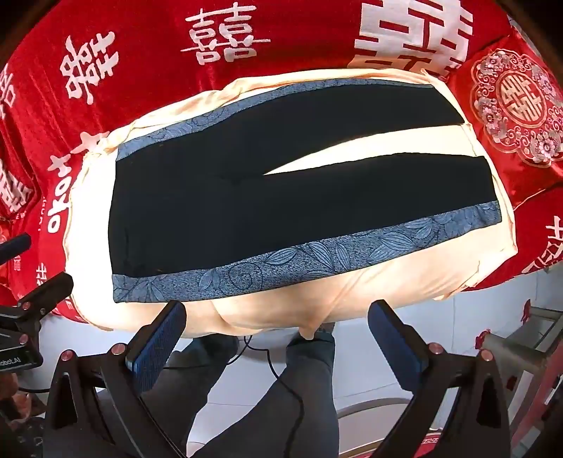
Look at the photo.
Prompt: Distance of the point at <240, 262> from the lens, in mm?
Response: 317 mm

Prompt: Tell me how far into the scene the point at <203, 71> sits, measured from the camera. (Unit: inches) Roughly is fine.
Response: 14 in

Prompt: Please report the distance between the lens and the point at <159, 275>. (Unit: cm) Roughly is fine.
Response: 33 cm

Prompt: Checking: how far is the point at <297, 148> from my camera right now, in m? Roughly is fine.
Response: 0.34 m

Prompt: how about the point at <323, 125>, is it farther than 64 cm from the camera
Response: no

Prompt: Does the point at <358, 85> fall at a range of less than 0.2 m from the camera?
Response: no

